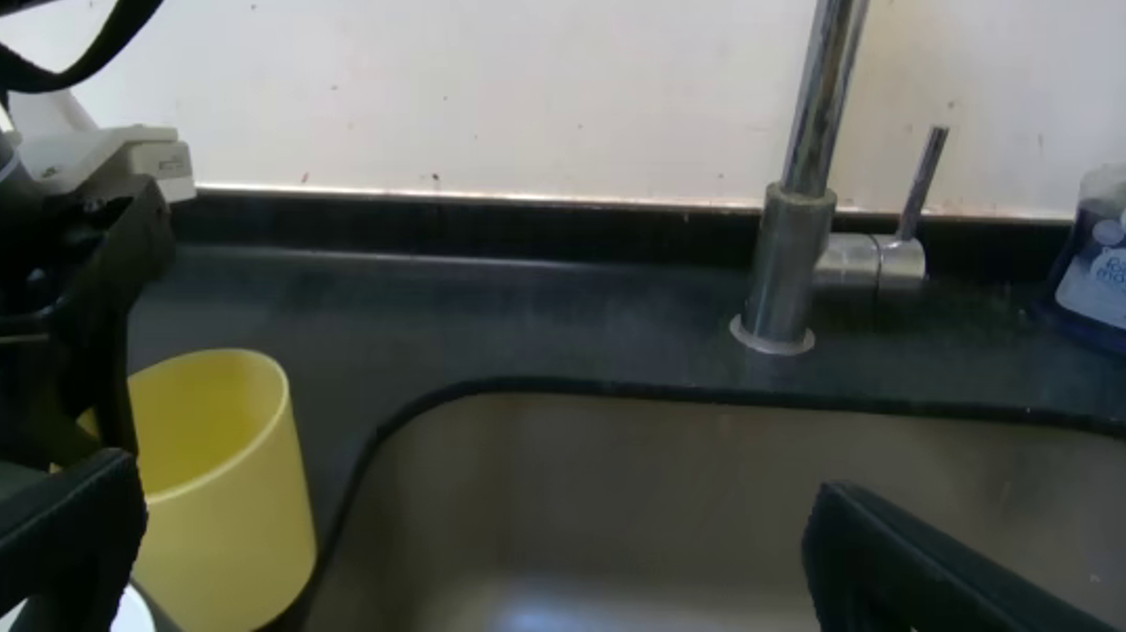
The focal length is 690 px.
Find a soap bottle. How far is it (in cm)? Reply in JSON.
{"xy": [1097, 279], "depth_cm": 39.1}
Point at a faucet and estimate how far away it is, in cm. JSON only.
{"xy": [808, 258], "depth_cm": 37.1}
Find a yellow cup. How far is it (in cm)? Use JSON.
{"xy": [222, 566], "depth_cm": 22.1}
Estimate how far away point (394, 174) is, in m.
0.503
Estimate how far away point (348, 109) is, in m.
0.485
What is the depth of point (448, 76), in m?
0.467
